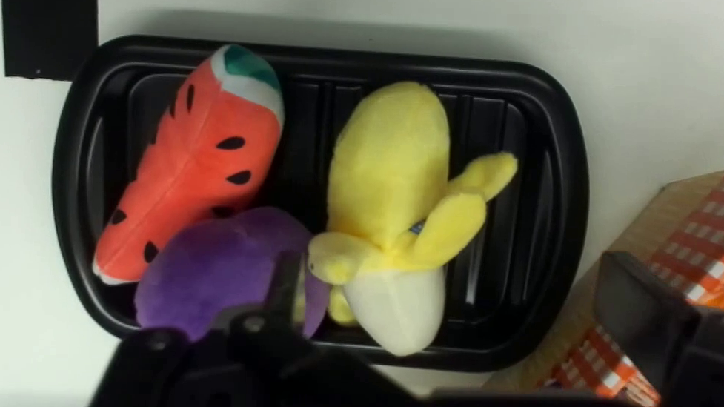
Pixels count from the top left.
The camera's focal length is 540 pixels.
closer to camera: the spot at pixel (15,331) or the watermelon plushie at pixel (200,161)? the watermelon plushie at pixel (200,161)
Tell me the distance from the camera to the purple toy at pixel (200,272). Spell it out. two hundred nineteen millimetres
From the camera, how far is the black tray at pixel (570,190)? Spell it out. two hundred fifty-seven millimetres
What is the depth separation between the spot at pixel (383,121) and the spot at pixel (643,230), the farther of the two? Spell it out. thirty-eight millimetres
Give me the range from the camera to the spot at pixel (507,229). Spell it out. two hundred ninety-one millimetres
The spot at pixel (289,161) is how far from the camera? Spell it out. two hundred eighty-seven millimetres
